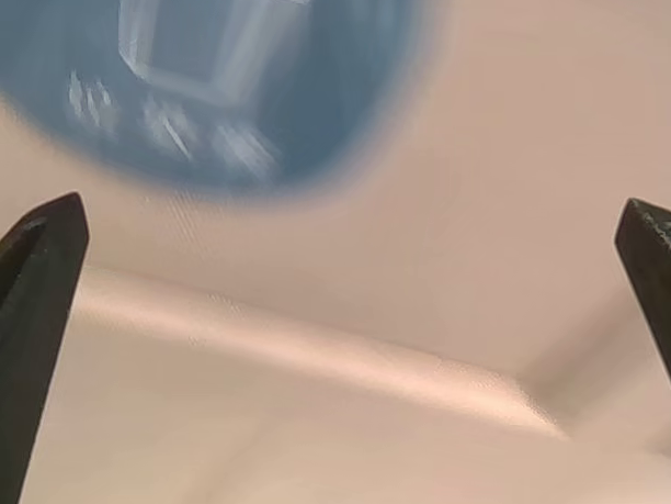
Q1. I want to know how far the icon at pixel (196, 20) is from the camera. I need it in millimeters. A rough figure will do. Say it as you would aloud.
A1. one hundred fifty-two millimetres

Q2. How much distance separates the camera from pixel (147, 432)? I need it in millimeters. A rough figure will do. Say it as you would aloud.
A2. two hundred fifty-five millimetres

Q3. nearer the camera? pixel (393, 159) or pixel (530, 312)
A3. pixel (393, 159)

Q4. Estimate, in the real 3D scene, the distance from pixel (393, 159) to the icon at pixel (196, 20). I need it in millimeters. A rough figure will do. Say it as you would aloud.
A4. sixty-one millimetres

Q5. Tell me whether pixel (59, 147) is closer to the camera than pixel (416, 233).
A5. yes

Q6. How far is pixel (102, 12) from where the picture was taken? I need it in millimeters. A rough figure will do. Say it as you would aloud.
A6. one hundred forty-nine millimetres

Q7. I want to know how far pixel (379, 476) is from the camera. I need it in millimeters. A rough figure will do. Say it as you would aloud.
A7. two hundred eighty-three millimetres

